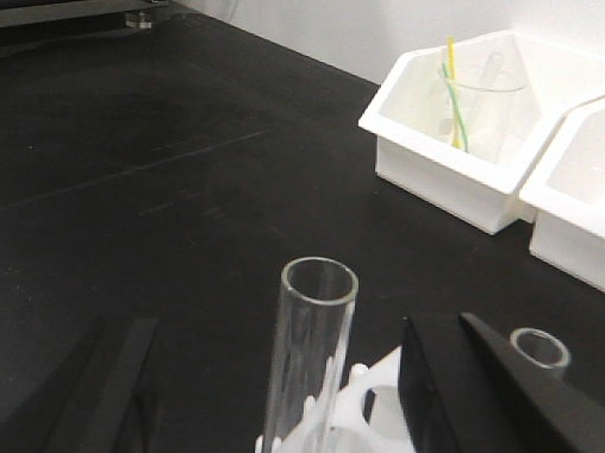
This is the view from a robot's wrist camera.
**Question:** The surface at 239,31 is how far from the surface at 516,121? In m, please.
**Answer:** 0.532 meters

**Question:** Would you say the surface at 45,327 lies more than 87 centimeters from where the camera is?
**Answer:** Nope

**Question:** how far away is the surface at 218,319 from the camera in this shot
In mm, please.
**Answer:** 409 millimeters

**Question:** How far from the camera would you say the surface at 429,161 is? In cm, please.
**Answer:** 51.4 centimeters

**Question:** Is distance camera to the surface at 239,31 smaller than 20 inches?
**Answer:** Nope

